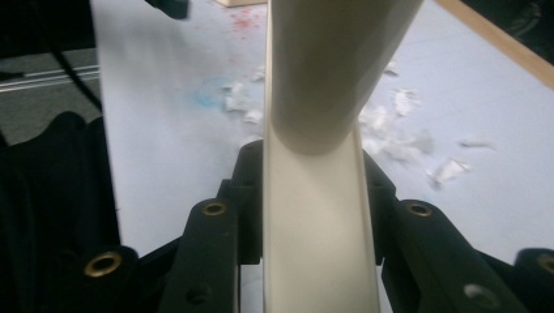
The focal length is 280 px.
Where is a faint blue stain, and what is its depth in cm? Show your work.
Position in the image: (208, 94)
Endpoints: (198, 87), (223, 95)
Apparent size = sqrt((223 - 198)**2 + (95 - 87)**2) = 26 px
Actual size ~ 2.7 cm
Depth = focal length * actual size / apparent size = 280 * 2.7 / 26 = 29.1 cm
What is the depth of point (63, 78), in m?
1.18
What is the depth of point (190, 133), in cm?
24.8
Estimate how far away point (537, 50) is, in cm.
146.5
